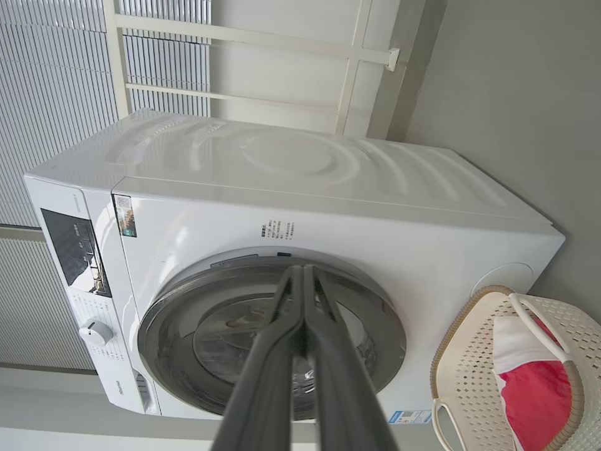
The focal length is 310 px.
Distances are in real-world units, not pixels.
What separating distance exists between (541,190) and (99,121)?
1.547m

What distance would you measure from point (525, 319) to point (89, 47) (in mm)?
1634

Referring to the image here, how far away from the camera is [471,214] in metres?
0.500

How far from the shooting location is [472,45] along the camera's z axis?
85.1 centimetres

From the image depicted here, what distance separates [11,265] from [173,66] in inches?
57.87

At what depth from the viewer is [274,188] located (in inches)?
19.20

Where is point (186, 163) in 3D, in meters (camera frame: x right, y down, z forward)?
(-0.198, -0.107, 0.538)

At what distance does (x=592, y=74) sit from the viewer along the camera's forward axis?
500mm

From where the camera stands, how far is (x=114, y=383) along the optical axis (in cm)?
61.5

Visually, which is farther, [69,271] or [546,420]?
[69,271]

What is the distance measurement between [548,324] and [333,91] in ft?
3.866

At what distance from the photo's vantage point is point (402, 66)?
1130 mm

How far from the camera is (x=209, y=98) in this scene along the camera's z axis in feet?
4.355

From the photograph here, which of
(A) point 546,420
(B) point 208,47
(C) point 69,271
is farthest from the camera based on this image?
(B) point 208,47

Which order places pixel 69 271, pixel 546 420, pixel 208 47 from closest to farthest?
pixel 546 420 → pixel 69 271 → pixel 208 47

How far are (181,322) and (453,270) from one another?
464 mm

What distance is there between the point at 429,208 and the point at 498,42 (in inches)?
20.96

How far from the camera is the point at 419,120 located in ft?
3.650

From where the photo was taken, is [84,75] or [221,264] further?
[84,75]

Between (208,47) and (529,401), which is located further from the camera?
(208,47)

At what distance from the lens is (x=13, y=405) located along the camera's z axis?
1752 millimetres

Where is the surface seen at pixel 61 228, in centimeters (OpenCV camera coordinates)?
(-35.6, 0.5, 44.3)

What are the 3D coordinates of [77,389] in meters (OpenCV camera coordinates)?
(-1.527, 1.115, 1.942)
